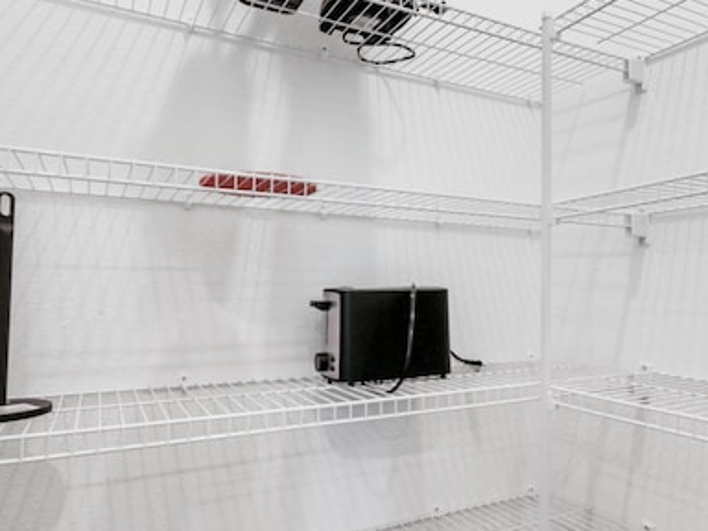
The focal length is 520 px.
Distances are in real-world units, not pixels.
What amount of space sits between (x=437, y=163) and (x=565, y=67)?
16.5 inches

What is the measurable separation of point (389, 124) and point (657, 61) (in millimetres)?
634

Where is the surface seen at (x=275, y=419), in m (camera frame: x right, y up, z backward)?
(-0.14, -0.30, -1.02)

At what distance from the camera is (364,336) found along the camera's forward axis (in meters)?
1.01

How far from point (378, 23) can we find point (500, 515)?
3.89ft

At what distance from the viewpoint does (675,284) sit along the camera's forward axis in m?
1.04

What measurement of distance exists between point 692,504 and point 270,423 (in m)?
0.88

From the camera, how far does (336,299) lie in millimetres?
1039

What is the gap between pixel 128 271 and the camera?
3.34 feet

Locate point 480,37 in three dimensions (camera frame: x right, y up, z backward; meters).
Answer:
(0.29, 0.52, -1.17)

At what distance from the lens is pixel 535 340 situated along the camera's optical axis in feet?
4.60

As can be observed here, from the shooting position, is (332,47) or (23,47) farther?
(332,47)

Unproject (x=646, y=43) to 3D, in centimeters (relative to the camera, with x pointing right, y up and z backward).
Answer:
(70, 53, -116)

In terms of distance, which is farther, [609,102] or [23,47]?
[609,102]

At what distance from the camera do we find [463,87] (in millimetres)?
1345

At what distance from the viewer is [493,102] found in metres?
1.39

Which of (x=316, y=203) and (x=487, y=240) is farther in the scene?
(x=487, y=240)

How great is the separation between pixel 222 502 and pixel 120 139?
708mm

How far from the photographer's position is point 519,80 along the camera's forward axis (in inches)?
52.6

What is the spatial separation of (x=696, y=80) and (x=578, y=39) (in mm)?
379

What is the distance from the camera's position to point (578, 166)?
4.37 feet
